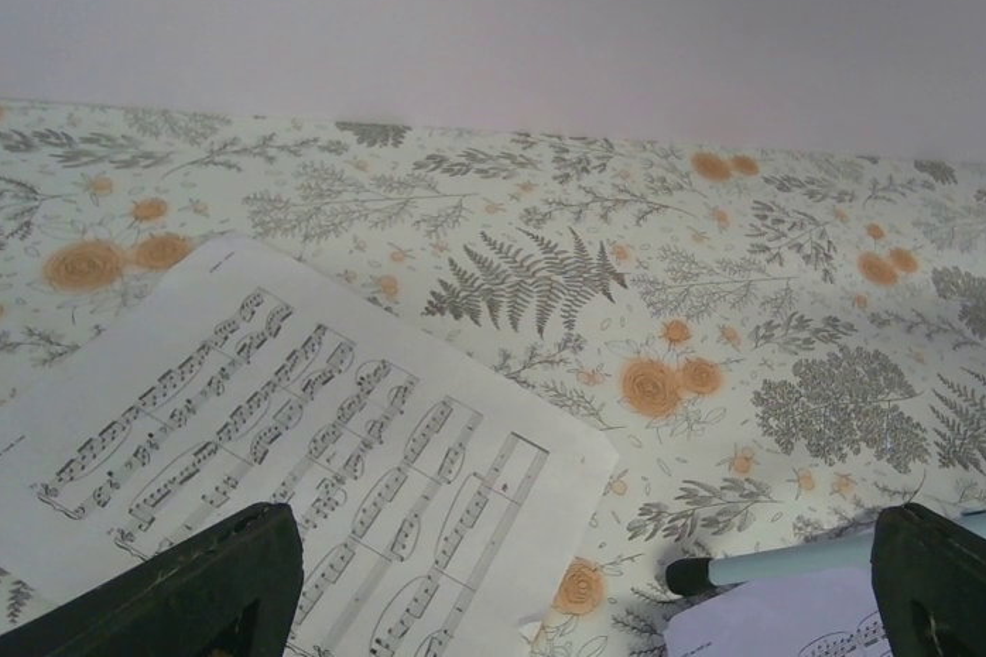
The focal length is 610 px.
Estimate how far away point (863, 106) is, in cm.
61.1
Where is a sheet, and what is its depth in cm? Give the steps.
Position in the image: (259, 392)
Edges: (52, 371), (546, 607)
Size in pixels = √((546 − 52)² + (607 − 371)²) = 547 px
Actual size ≈ 29.7 cm
Distance from the camera = focal length × actual size ÷ size in pixels = 610 × 29.7 ÷ 547 = 33.1 cm
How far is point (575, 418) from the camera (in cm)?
39.1
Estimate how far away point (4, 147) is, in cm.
40.5
